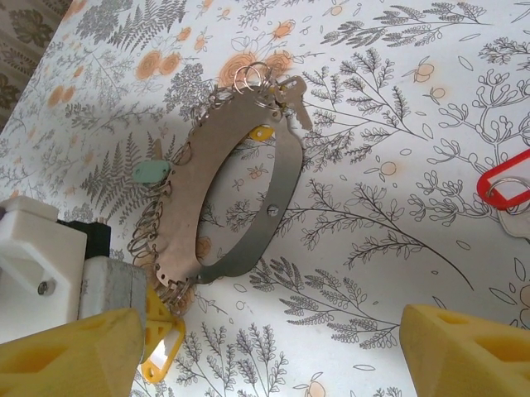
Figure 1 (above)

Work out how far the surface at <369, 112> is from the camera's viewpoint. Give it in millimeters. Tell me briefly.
It's about 213 mm away.
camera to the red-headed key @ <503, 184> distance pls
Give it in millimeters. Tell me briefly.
I'd say 158 mm.
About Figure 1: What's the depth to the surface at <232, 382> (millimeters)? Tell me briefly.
That's 200 mm.
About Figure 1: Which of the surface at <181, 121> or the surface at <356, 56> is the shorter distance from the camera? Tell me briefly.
The surface at <356, 56> is nearer the lens.
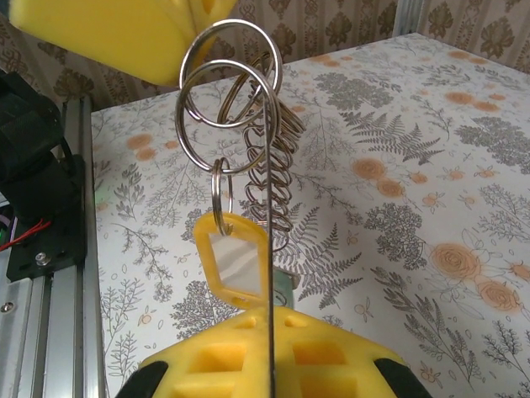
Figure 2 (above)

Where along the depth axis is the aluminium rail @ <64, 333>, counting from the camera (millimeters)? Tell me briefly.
Its depth is about 279 mm.
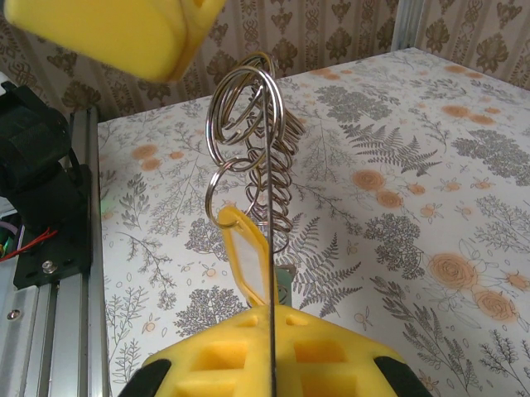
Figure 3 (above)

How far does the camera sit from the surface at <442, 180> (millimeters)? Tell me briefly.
About 395 mm.
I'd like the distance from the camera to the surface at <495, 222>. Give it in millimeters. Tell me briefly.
Somewhere near 339 mm.
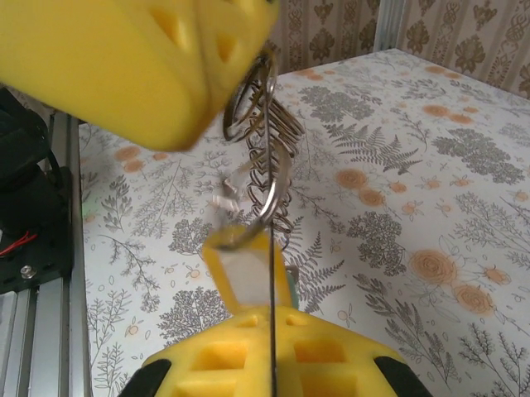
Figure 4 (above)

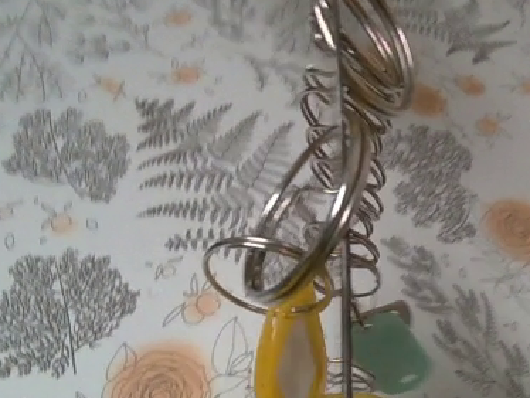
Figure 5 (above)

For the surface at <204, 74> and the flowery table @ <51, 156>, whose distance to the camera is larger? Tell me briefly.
The surface at <204, 74> is more distant.
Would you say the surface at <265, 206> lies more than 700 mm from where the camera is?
No
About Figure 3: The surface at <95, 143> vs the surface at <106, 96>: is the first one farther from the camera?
No
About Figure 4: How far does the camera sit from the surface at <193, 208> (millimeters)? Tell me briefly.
I'd say 388 mm.
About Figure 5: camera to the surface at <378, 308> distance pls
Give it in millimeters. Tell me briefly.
I'd estimate 248 mm.
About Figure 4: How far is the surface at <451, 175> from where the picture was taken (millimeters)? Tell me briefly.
Around 405 mm.
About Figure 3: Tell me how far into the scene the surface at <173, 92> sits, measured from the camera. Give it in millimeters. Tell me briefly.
It's about 674 mm away.
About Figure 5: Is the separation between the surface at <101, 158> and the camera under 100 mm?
No
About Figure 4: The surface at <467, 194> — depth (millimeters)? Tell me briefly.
377 mm, roughly.
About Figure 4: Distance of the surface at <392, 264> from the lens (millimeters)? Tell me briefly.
That's 311 mm.
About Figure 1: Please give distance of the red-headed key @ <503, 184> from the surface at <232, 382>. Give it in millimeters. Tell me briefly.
~189 mm
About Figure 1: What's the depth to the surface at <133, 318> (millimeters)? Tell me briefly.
Roughly 89 mm from the viewpoint.
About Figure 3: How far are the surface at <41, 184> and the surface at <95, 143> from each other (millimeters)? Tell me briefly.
They're about 212 mm apart.
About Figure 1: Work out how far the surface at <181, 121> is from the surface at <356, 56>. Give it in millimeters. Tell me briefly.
Straight line: 171 mm.
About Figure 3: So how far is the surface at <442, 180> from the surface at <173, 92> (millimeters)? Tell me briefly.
Looks like 536 mm.
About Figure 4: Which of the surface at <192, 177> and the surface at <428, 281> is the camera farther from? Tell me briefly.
I think the surface at <192, 177>.
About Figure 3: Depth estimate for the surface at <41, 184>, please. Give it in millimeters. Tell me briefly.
It's about 333 mm away.
